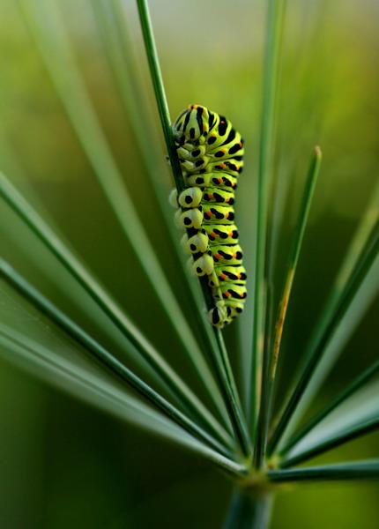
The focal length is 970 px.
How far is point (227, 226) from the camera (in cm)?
19.4
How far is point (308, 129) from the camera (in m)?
0.195
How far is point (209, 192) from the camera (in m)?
0.192
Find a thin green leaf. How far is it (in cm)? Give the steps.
Location: (282, 306)
Endpoints: (261, 457), (316, 147)
Apparent size = √((316 − 261)² + (457 − 147)²) = 315 px
Actual size ≈ 4.8 cm
Depth = focal length × actual size / apparent size = 970 × 4.8 / 315 = 14.8 cm
